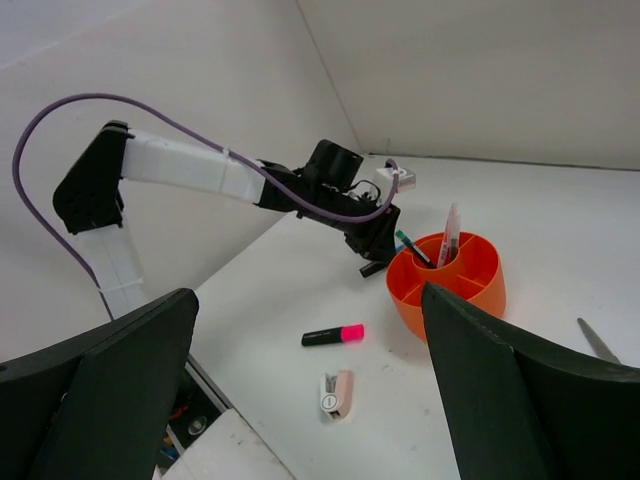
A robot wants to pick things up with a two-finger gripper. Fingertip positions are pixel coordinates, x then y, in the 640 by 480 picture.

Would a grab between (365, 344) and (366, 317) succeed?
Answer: No

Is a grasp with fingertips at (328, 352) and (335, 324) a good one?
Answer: Yes

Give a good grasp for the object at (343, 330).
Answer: [[331, 352], [333, 325]]

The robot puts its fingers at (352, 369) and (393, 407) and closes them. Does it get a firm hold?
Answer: No

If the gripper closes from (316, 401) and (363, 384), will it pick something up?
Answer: Yes

